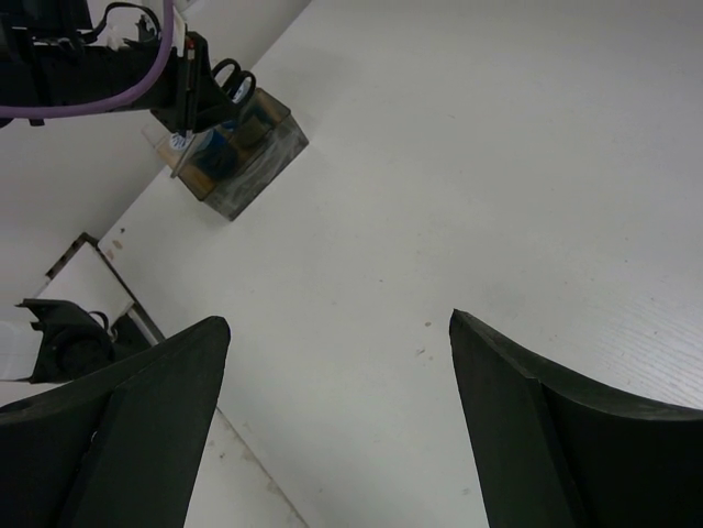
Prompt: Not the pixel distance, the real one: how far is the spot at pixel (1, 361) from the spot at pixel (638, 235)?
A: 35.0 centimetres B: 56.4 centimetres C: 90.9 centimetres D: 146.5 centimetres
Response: B

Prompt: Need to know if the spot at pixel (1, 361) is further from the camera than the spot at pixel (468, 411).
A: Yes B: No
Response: A

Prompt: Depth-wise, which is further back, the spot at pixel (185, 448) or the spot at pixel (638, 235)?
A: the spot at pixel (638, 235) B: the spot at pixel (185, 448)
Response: A

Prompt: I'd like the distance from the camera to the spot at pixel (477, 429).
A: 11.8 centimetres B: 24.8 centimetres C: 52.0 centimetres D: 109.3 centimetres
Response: A

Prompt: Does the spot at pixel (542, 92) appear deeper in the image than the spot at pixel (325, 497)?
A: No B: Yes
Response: B

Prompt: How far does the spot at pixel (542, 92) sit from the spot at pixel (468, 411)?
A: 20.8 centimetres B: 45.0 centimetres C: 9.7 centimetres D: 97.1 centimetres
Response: B

